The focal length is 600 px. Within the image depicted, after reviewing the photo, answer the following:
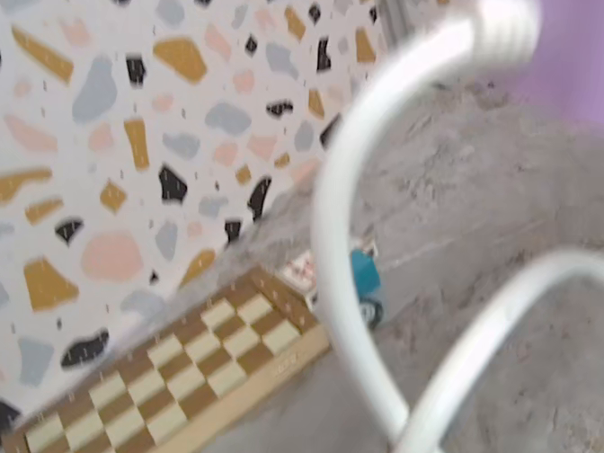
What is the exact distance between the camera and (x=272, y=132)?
0.77m

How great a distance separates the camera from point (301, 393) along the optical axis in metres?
0.50

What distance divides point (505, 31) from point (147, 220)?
607 millimetres

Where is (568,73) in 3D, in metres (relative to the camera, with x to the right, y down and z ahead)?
(0.044, -0.024, 0.093)

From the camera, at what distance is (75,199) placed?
0.62 m

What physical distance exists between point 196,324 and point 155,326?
9.2 cm

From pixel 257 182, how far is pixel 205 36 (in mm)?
166

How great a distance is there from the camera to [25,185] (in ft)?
1.94

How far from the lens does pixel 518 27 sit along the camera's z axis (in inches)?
3.73

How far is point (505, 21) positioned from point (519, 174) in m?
0.57

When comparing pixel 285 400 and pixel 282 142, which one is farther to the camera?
pixel 282 142

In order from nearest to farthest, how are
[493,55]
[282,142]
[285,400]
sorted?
[493,55] < [285,400] < [282,142]

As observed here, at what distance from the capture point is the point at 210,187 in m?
0.72

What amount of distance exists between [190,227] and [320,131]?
21.9cm

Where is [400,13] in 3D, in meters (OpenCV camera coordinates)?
(0.149, -0.295, 0.881)

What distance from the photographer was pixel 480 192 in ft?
2.03

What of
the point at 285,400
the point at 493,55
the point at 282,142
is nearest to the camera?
the point at 493,55

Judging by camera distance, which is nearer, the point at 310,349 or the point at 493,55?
the point at 493,55

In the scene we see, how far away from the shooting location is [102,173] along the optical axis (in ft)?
2.08

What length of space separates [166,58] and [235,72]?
85 mm

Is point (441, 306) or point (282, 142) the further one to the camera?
point (282, 142)

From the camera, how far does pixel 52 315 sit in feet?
2.05

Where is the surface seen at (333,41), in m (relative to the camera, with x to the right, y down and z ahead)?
(0.047, -0.231, 0.818)
